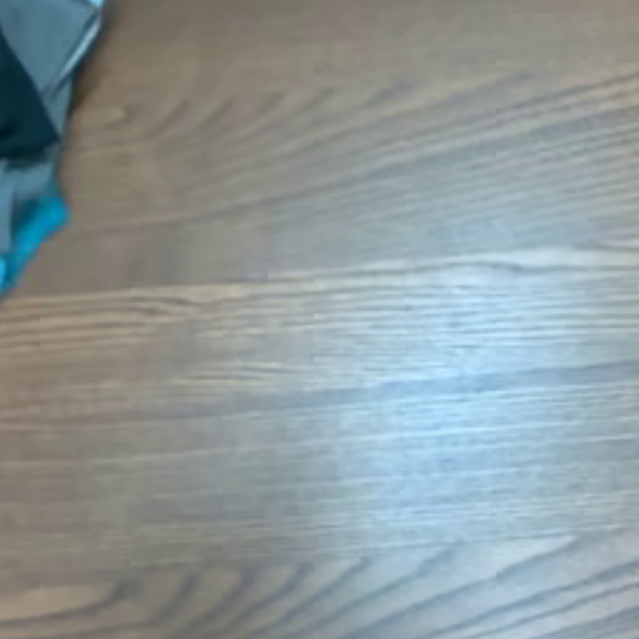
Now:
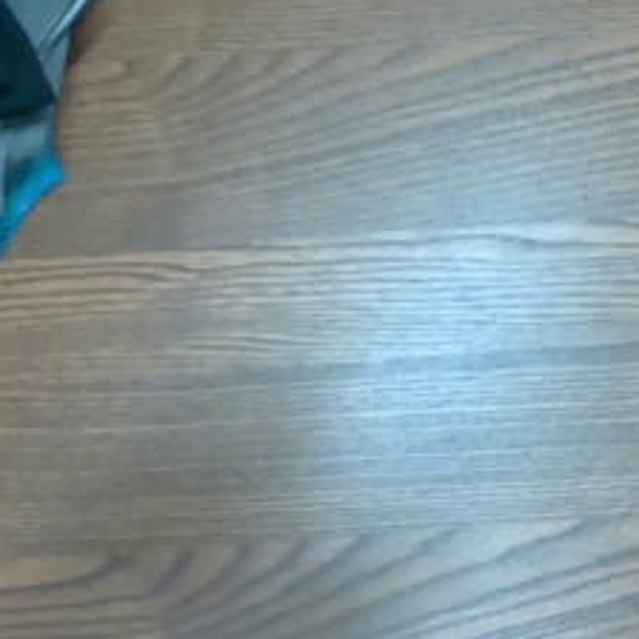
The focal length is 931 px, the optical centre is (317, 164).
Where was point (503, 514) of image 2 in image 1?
[500, 533]
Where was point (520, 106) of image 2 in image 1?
[503, 140]
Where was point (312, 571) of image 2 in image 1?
[316, 594]
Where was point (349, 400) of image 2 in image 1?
[347, 425]
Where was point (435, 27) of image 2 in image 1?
[419, 67]
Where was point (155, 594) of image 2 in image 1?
[161, 621]
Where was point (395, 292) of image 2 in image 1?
[388, 319]
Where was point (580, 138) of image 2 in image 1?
[561, 168]
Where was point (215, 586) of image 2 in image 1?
[219, 611]
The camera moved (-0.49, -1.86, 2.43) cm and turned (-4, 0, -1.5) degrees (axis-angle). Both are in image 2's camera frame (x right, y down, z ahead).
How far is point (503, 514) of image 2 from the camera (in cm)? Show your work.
Match in image 1: (500, 533)
Lens distortion: small
With the camera's turn undone = (500, 533) rotated by (4, 0, 1.5) degrees = (487, 464)
Parallax in y = 464 - 514 = -50 px
Pixels from centre = 464 - 164 = 300 px
Depth = (focal length · move down - pixels from centre · move ahead) / parallax = (931 · (-1.86) - 300 · 2.43) / (-50) = (-1731.66 - 729) / (-50) = -2460.66 / (-50) = 49.2 cm
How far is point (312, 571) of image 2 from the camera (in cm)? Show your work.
Match in image 1: (316, 594)
Lens distortion: small
With the camera's turn undone = (316, 594) rotated by (4, 0, 1.5) degrees = (306, 517)
Parallax in y = 517 - 571 = -54 px
Pixels from centre = 517 - 164 = 353 px
Depth = (focal length · move down - pixels from centre · move ahead) / parallax = (931 · (-1.86) - 353 · 2.43) / (-54) = (-1731.66 - 857.79) / (-54) = -2589.45 / (-54) = 48.0 cm
